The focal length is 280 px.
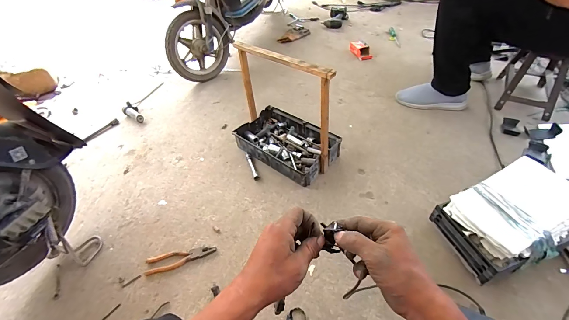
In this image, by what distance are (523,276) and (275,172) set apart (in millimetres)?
705

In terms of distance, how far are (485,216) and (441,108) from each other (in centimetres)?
58.4

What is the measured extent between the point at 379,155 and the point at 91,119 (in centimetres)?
122.7

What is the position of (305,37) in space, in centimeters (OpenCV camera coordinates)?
(11.9, -70.3, 160.4)

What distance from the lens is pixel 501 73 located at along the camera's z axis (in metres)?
1.167

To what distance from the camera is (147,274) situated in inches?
28.65

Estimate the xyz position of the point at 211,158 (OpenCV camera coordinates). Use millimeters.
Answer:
(-267, -7, 1024)

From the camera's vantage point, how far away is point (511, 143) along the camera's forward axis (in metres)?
0.937

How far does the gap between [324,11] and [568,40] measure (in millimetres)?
1316

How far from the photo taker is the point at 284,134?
1.024m

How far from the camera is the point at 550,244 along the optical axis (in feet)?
1.980

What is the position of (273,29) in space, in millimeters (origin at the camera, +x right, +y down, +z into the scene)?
(-65, -790, 1694)

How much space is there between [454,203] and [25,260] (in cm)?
105.0

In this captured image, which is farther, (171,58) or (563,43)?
(171,58)

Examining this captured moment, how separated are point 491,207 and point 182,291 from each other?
784 millimetres

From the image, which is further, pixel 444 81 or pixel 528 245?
pixel 444 81

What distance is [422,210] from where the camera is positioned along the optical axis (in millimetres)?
806

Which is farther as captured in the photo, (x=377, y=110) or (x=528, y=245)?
(x=377, y=110)

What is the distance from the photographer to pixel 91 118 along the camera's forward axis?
4.085 ft

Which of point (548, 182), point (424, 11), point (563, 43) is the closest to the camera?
point (548, 182)

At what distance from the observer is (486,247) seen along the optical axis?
2.073 ft

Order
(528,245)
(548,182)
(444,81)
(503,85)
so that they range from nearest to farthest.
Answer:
1. (528,245)
2. (548,182)
3. (444,81)
4. (503,85)

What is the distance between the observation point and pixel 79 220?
85.3 centimetres
